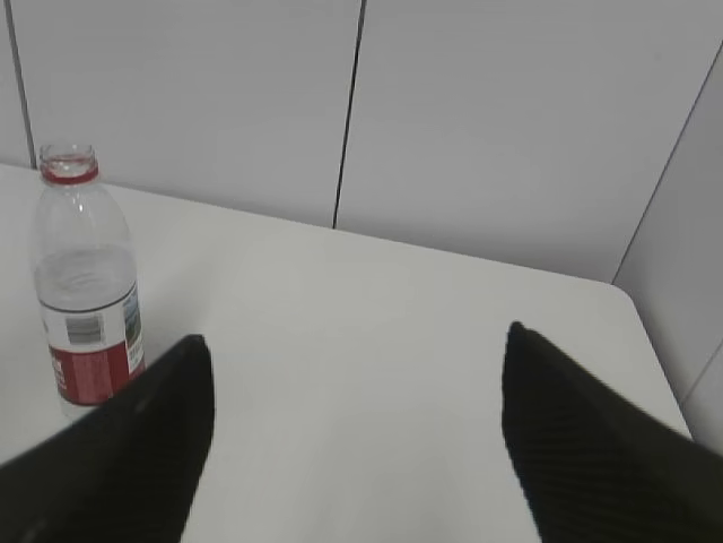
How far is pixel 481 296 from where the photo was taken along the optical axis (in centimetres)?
65.3

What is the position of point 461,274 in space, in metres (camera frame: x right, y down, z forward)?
(0.121, 0.029, 0.685)

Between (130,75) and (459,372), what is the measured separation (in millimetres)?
516

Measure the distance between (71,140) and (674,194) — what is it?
747 millimetres

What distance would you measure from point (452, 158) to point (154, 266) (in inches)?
14.53

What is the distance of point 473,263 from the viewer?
2.334ft

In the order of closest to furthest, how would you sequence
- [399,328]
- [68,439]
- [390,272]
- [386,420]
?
[68,439] → [386,420] → [399,328] → [390,272]

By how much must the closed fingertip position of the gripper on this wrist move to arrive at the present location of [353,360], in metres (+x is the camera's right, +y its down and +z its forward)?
(-0.009, 0.080, 0.412)

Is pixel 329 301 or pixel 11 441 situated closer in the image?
pixel 11 441

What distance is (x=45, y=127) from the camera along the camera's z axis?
726 millimetres

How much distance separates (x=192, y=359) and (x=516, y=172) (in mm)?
628

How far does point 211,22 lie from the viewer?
24.69 inches

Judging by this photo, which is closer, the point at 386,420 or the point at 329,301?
the point at 386,420

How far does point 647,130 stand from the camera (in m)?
0.635

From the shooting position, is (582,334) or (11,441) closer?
(11,441)

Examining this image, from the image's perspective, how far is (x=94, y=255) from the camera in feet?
1.144

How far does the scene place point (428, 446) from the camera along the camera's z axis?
0.462 metres

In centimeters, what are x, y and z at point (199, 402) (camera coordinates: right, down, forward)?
(-3.2, 2.9, 10.7)

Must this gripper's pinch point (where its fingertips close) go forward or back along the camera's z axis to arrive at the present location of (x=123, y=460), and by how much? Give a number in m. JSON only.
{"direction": "back", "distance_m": 0.044}

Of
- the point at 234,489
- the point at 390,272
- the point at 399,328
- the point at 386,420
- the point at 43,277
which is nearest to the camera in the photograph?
the point at 43,277

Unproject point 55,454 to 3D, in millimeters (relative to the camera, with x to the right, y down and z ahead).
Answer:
(-41, 27, 75)

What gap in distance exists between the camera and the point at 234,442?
0.437m

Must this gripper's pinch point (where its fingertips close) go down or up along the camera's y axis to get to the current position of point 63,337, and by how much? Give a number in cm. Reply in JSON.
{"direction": "down", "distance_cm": 3.2}

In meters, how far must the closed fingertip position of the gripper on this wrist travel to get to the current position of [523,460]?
0.038

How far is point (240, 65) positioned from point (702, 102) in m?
0.514

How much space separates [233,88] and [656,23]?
46.8 centimetres

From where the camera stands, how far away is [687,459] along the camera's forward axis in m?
0.073
